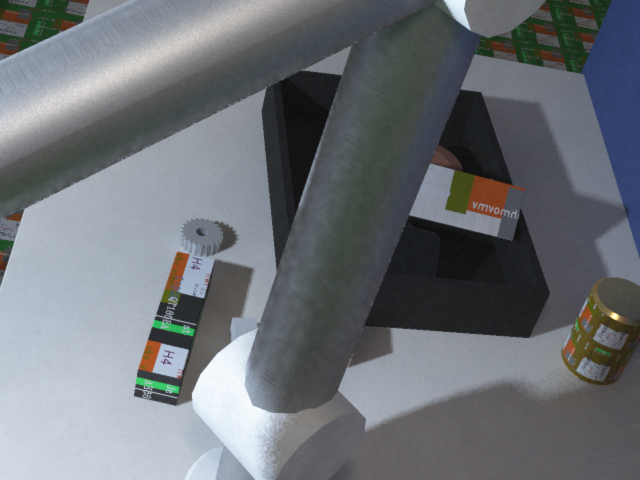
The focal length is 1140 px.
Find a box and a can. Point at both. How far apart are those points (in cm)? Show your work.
Box: pixel (174, 329), depth ≈ 119.5 cm
Can: pixel (604, 332), depth ≈ 126.9 cm
Difference in the image plane ≈ 46.7 cm
Depth difference = 126.9 - 119.5 = 7.4 cm
Distance = sqrt(difference in the image plane^2 + depth difference^2) = sqrt(46.7^2 + 7.4^2) = 47.3 cm
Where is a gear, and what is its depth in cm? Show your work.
Position in the image: (201, 237)
Opposite edges: (180, 234), (221, 240)
Span in pixels = sqrt((221 - 180)^2 + (240 - 234)^2) = 41 px
Physical span ≈ 4.8 cm
Distance = focal length * physical span / span in pixels = 1140 * 4.8 / 41 = 133.5 cm
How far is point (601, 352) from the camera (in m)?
1.285
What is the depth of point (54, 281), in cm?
127.0
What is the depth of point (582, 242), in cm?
151.9
